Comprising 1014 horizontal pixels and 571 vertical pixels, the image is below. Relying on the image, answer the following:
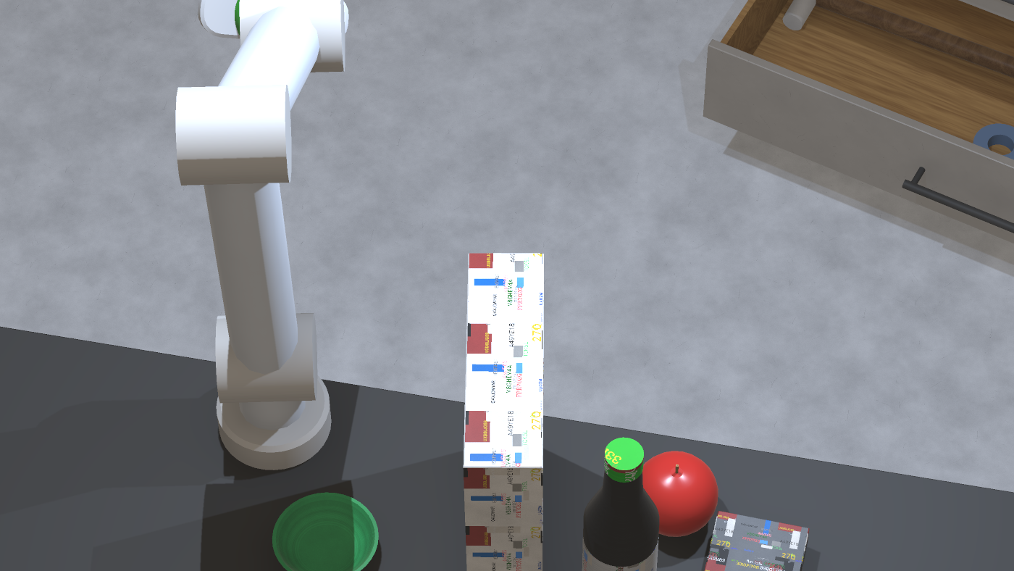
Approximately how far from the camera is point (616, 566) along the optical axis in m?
2.393

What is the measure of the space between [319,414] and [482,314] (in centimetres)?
28.9

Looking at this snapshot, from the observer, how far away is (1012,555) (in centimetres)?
253.1

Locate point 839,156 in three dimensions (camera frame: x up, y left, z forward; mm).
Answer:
(154, -400, 3650)

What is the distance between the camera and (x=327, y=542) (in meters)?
2.539

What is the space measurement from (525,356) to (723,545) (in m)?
0.296

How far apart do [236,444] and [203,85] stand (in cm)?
145.3

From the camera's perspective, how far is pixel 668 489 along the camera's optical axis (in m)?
2.498

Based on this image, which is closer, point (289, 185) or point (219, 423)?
point (219, 423)

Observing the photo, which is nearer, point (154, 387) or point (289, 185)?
point (154, 387)

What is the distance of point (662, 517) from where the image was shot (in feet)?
8.208

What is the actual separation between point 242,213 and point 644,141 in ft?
5.438

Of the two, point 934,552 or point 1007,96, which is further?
point 1007,96

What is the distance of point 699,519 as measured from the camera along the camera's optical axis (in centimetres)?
250.7

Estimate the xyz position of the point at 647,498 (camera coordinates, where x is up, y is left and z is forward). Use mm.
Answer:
(-166, -110, 2371)

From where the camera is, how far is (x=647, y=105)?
12.898 feet

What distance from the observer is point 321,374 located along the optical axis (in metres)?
3.683
